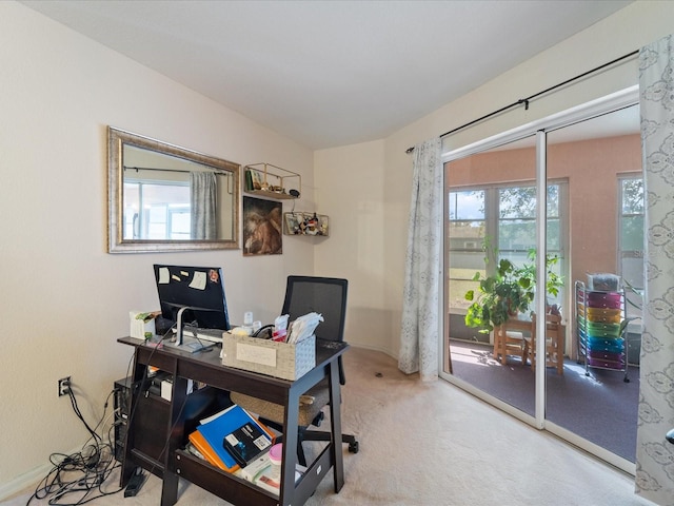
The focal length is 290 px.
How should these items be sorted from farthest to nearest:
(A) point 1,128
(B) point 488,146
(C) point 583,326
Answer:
(B) point 488,146, (C) point 583,326, (A) point 1,128

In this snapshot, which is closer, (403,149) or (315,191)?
(403,149)

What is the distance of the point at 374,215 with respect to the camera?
354 cm

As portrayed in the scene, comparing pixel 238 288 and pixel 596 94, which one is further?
pixel 238 288

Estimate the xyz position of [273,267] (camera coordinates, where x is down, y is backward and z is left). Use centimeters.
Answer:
(16, -324, 70)

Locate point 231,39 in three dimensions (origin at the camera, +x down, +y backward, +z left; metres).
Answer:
(-1.29, -1.78, 0.64)

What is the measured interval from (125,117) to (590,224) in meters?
3.15

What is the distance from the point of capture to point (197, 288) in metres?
1.41

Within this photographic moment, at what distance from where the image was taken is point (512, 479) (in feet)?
5.27

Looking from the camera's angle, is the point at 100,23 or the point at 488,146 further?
the point at 488,146

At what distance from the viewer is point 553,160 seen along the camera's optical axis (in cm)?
207

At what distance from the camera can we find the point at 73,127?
5.59ft

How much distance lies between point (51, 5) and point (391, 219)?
2947 millimetres

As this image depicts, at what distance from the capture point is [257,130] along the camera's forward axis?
118 inches

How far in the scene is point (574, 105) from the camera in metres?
1.78

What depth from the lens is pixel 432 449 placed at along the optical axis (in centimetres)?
184

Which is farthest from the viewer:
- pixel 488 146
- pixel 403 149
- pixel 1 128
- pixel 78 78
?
pixel 403 149

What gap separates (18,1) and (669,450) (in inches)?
151

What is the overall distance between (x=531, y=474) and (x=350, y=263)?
2.53m

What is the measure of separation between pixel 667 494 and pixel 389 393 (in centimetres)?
160

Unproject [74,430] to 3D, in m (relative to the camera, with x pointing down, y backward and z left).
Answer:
(1.05, -1.73, 1.55)

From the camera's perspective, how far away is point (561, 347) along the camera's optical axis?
211cm

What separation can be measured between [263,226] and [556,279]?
102 inches
